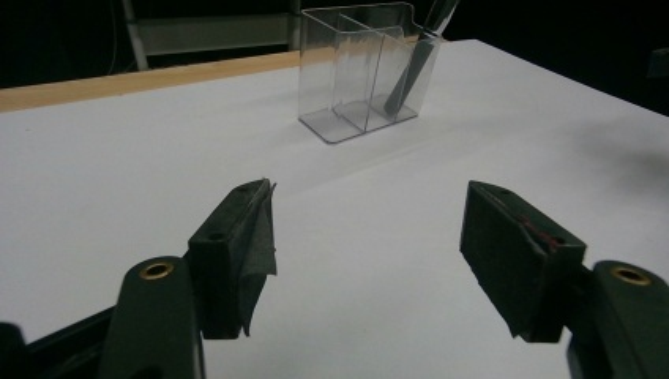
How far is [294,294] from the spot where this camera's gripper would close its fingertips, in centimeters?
10.4

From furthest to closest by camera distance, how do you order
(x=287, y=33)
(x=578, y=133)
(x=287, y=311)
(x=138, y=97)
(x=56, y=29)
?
1. (x=287, y=33)
2. (x=56, y=29)
3. (x=578, y=133)
4. (x=138, y=97)
5. (x=287, y=311)

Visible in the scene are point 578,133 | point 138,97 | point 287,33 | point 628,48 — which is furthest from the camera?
point 287,33

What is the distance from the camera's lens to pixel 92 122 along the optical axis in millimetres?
303

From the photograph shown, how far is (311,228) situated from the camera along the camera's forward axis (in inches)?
9.36

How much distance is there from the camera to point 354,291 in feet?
0.667

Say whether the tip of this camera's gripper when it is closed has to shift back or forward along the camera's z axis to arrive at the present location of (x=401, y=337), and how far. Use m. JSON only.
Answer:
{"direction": "forward", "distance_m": 0.072}

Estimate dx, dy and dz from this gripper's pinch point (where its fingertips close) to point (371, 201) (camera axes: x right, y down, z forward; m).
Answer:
(0.019, 0.001, 0.153)

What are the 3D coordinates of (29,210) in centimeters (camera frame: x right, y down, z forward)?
(-19.8, 1.3, 22.0)

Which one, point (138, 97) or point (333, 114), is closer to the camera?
point (333, 114)

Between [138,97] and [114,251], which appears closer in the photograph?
[114,251]

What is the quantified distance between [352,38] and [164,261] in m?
0.235

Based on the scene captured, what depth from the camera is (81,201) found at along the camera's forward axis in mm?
231

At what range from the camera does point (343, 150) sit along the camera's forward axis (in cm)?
31.4

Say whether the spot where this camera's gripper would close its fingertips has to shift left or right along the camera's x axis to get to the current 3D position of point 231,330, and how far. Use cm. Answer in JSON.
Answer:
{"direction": "left", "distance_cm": 3.3}

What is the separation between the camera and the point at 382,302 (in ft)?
0.656

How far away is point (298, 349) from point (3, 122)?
31.6cm

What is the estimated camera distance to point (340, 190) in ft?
0.891

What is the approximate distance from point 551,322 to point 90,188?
27.9cm

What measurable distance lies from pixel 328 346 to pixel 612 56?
2.439 ft

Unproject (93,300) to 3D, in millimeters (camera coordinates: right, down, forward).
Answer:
(-128, 59, 180)

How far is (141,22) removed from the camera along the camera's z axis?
4.475ft

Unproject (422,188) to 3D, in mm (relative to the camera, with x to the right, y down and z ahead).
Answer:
(73, -1, 286)

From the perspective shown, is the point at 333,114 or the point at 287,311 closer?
the point at 287,311

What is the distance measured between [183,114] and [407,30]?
23.8 centimetres

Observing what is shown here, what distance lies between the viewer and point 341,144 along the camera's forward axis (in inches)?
12.64

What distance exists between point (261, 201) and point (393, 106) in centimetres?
27.5
